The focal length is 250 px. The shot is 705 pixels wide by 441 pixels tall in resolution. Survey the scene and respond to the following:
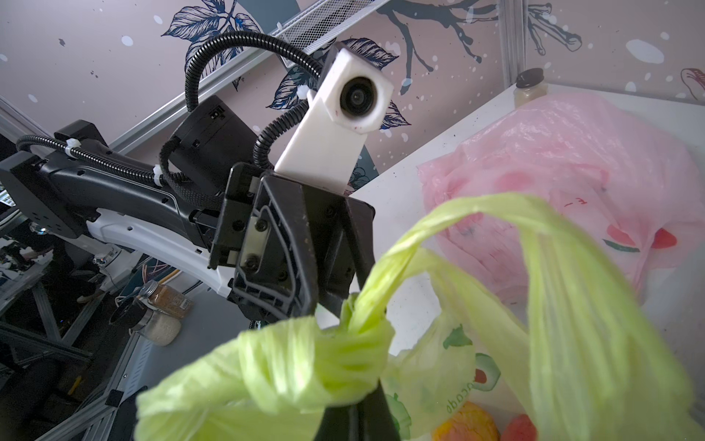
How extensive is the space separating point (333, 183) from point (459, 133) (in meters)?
0.57

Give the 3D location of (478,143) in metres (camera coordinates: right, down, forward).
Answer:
(0.258, -0.143, 0.509)

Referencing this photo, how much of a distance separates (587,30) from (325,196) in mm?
712

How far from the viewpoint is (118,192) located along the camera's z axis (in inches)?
9.86

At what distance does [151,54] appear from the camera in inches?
18.98

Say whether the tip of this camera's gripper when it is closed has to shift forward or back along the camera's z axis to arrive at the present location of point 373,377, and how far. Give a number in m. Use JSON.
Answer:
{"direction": "back", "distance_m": 0.022}

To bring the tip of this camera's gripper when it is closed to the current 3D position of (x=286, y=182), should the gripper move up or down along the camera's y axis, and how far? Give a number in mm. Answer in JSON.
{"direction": "up", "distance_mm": 69}

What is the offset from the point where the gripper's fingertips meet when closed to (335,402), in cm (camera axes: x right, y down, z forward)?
(-0.6, -0.4, -2.8)

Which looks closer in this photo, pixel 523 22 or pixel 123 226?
pixel 123 226

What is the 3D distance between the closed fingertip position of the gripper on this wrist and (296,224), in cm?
6.1

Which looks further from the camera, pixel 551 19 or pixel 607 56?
pixel 551 19

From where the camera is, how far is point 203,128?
18.6cm

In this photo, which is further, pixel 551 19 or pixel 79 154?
pixel 551 19

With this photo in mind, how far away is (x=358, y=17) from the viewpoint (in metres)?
0.46

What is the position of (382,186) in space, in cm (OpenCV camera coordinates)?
(7.5, -7.6, 63.8)

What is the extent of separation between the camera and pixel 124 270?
1.04 metres

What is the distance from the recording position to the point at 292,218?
0.12 metres

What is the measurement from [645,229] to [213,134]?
0.49 metres

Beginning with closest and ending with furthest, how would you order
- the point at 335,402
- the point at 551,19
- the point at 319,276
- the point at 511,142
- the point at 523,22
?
the point at 335,402 → the point at 319,276 → the point at 511,142 → the point at 551,19 → the point at 523,22

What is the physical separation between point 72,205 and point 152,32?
376mm

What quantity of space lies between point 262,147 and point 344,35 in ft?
1.69

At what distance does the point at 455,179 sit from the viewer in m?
0.51

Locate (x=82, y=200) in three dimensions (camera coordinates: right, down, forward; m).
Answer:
(-0.291, -0.017, 0.265)

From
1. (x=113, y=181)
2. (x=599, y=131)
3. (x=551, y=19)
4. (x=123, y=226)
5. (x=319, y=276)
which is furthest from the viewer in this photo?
(x=551, y=19)

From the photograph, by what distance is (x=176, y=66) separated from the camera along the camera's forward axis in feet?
1.64

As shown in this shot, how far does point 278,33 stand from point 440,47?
394 millimetres

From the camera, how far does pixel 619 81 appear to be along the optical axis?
0.50m
